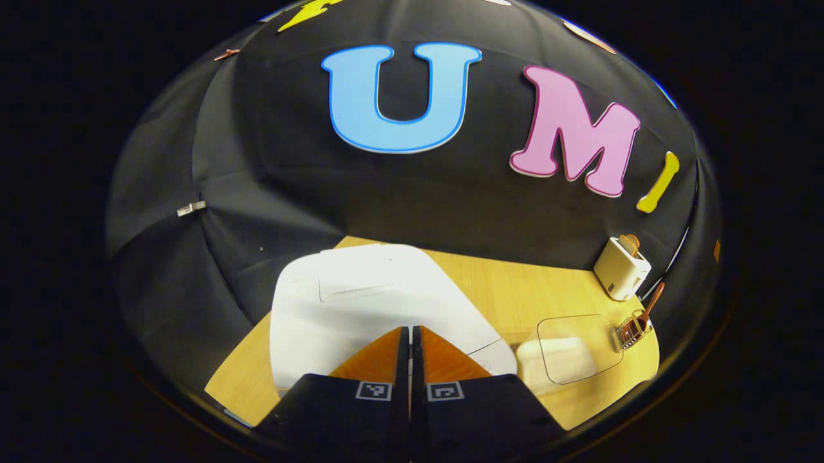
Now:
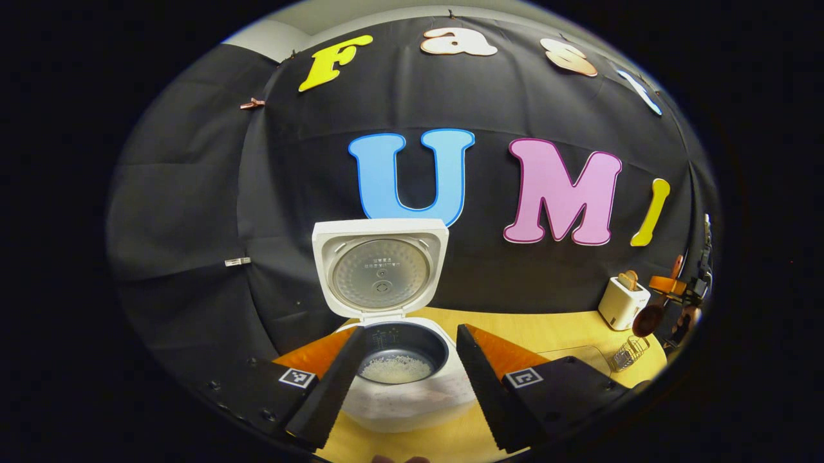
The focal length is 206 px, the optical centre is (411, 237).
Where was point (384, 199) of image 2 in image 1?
[360, 110]
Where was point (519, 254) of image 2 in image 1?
[524, 190]
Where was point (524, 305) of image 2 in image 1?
[520, 253]
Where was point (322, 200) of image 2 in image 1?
[285, 123]
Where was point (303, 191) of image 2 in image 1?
[265, 116]
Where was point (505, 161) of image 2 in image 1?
[518, 83]
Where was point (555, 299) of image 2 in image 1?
[554, 251]
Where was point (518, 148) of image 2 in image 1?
[534, 73]
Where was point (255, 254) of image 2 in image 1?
[210, 197]
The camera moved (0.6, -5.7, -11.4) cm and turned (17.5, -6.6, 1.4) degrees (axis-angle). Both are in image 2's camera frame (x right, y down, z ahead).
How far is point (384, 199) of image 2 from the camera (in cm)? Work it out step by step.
In image 1: (360, 110)
Lens distortion: too large to triangulate
Depth by eye ≈ 53.9 cm
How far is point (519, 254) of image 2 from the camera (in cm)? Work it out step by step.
In image 1: (524, 190)
Lens distortion: too large to triangulate
Depth by eye ≈ 51.3 cm
